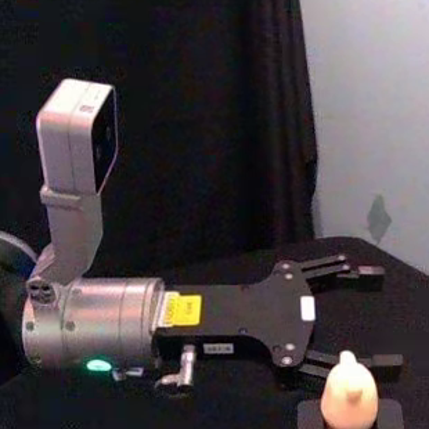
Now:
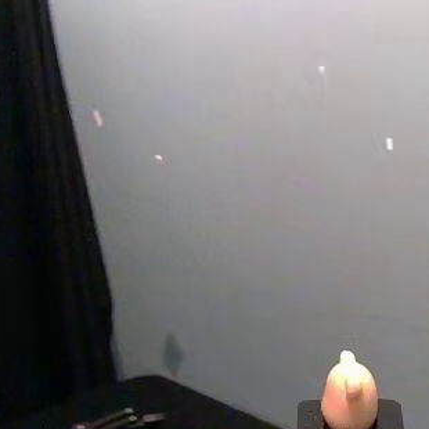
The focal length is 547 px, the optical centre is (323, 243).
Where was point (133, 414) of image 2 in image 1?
[346, 263]
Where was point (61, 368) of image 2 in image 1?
[263, 218]
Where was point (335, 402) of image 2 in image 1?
moved
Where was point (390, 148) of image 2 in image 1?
out of view
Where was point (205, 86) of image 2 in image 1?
out of view
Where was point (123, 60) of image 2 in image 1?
out of view
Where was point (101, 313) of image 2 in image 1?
[306, 166]
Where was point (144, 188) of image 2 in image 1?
[367, 18]
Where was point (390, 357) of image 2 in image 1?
out of view
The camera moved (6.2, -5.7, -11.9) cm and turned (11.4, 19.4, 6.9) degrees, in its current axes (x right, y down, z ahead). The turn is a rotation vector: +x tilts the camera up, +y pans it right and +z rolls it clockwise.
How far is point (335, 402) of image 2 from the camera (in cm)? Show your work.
Same point in image 1: it moved, so can't triangulate
Depth by eye ≈ 14.4 cm
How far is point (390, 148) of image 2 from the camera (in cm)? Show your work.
Same point in image 1: out of view, so can't triangulate
Depth by eye ≈ 52.4 cm
